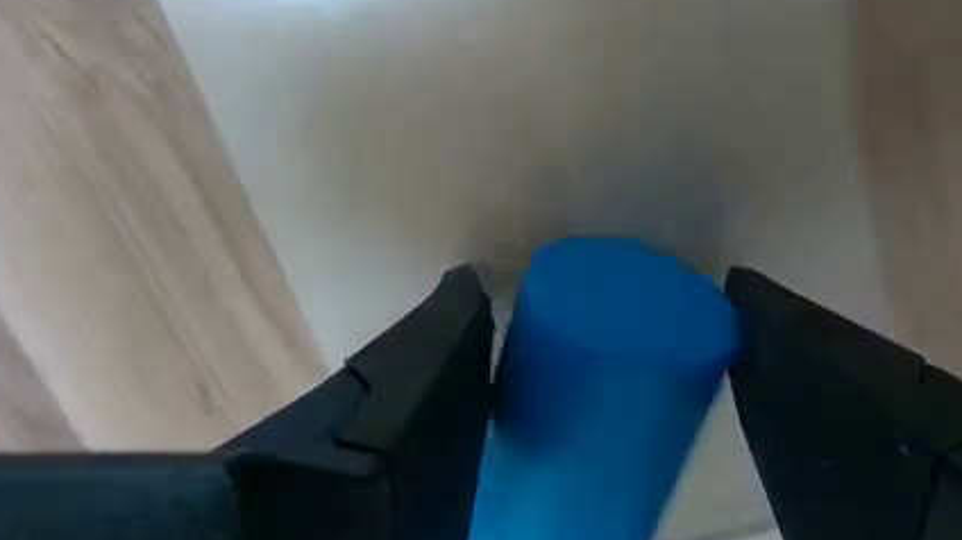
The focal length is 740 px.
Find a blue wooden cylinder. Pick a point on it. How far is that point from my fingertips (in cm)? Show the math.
Where the fingertips would meet: pixel (606, 310), depth ≈ 11.0 cm
Blue wooden cylinder: pixel (597, 380), depth ≈ 8.6 cm
Ahead = object depth - fingertip depth = 8.6 - 11.0 = -2.4 cm
Right of the fingertips ≈ -0.3 cm
Down from the fingertips ≈ 0.4 cm
Total distance = sqrt(ahead^2 + right^2 + down^2) = sqrt((-2.4)^2 + (-0.3)^2 + 0.4^2) = 2.5 cm
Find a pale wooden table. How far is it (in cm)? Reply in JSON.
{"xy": [214, 37], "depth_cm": 9.4}
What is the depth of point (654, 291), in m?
0.10
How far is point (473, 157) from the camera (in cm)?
10.3
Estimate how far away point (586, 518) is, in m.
0.09
